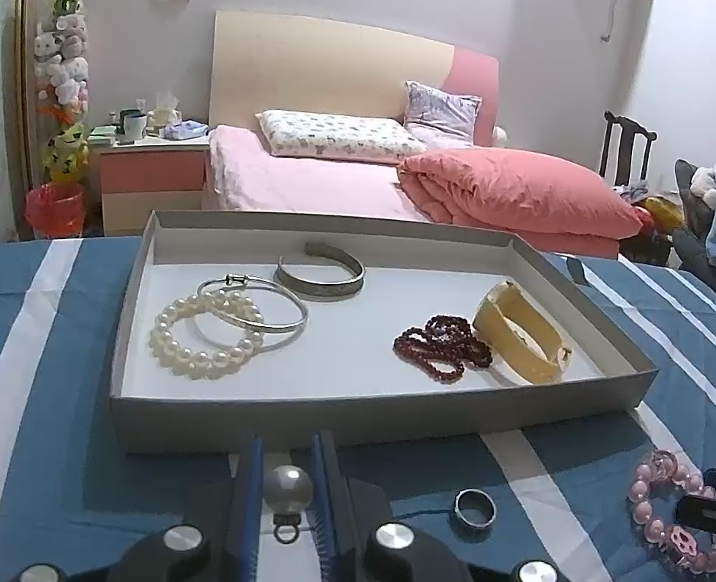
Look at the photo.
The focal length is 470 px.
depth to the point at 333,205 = 1.4 metres.
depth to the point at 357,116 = 2.2 metres.
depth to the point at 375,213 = 1.4 metres.
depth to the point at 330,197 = 1.4 metres.
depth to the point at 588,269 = 0.5 metres.
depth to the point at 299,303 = 0.3 metres.
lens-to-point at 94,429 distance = 0.2 metres.
